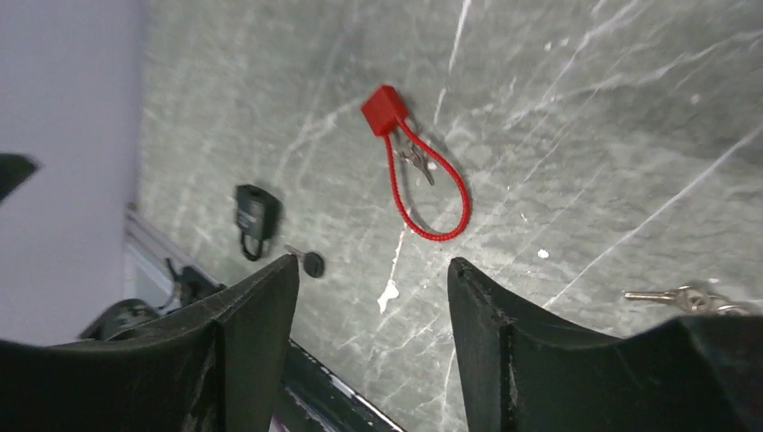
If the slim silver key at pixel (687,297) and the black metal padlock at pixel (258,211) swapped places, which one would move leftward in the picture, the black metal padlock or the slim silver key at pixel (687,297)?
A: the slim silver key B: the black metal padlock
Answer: A
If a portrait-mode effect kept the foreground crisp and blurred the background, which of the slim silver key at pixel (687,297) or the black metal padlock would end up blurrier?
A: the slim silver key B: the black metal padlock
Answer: B
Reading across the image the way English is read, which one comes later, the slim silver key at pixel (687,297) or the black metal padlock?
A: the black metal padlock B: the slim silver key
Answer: B
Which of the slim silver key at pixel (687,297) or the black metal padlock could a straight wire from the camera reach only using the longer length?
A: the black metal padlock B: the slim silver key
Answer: A
